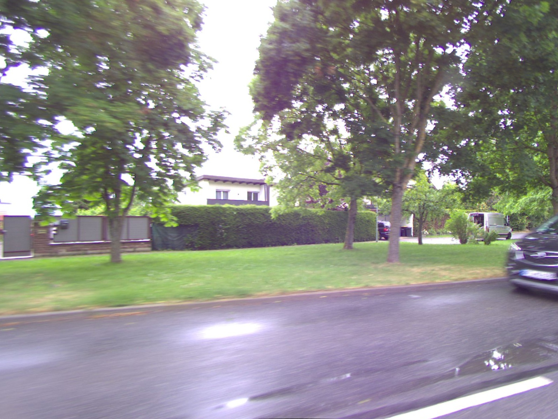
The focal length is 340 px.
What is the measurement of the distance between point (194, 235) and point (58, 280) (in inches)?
471

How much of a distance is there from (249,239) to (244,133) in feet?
28.3

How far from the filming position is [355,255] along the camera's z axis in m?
12.8

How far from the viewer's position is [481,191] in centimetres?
1554

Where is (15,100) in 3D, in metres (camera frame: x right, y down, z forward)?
(-4.90, -1.96, 6.73)

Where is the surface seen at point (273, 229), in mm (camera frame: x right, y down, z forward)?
(-308, 1314, 23070)

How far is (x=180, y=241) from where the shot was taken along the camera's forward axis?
65.3 feet

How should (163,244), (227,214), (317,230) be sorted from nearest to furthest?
1. (163,244)
2. (227,214)
3. (317,230)

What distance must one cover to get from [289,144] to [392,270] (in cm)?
678

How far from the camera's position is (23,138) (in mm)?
7004

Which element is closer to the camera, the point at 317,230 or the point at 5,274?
the point at 5,274

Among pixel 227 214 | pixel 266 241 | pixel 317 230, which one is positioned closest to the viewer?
pixel 227 214

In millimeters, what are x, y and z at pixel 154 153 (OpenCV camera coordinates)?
(-5113, -2209, 14523)

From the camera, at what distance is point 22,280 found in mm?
8167

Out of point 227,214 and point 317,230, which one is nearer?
point 227,214

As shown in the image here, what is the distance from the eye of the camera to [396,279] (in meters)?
6.89

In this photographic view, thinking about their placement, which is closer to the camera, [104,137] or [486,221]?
[104,137]

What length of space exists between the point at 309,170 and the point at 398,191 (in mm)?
12135

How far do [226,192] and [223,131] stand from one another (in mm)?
24844

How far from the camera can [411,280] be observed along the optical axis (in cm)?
696

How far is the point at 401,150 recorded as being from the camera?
988 centimetres

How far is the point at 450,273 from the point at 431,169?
9070 mm

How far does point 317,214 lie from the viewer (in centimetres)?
2564
